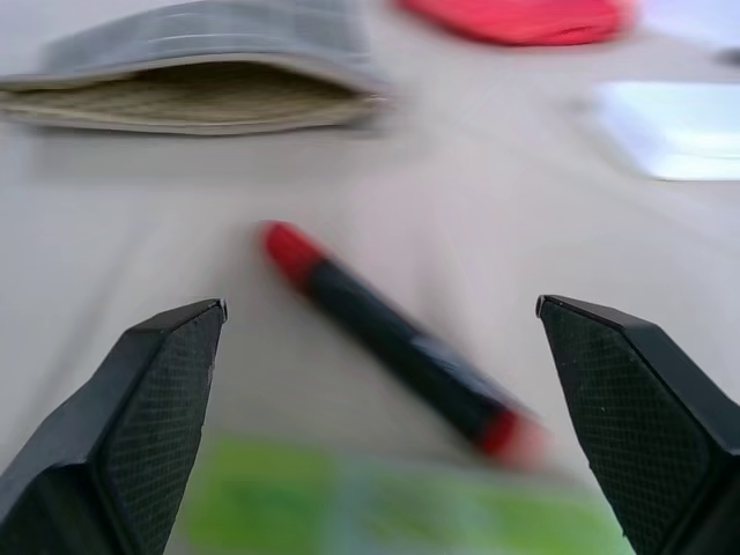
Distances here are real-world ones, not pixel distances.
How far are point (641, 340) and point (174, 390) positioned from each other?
7.5 cm

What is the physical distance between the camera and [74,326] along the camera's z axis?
16.3cm

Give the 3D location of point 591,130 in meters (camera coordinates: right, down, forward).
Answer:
(0.153, -0.100, 0.305)

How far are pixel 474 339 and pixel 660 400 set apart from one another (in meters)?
0.108

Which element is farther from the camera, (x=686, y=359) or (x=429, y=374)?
(x=429, y=374)

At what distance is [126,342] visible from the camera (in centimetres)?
7.2

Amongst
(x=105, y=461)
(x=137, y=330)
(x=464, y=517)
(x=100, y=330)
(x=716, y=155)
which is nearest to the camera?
(x=105, y=461)

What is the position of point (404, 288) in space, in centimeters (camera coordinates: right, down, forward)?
(1.6, 0.4, 18.8)

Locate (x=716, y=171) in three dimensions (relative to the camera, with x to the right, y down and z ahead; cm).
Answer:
(20.4, -6.2, 26.1)

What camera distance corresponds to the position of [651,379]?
6.5 cm

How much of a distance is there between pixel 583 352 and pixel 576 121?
278 millimetres

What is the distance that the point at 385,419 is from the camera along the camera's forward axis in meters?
0.148

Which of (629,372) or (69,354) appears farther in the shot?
(69,354)

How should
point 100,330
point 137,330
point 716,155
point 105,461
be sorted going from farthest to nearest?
point 716,155 → point 100,330 → point 137,330 → point 105,461

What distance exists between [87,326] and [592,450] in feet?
0.538

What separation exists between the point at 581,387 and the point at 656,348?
0.019 m

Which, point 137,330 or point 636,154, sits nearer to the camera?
point 137,330

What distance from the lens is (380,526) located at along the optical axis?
0.119 meters

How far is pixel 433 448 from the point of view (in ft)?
0.460

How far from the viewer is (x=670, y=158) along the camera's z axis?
26.0 centimetres

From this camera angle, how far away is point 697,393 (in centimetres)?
6.1

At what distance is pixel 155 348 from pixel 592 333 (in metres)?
0.074

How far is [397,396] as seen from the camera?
15.4 centimetres
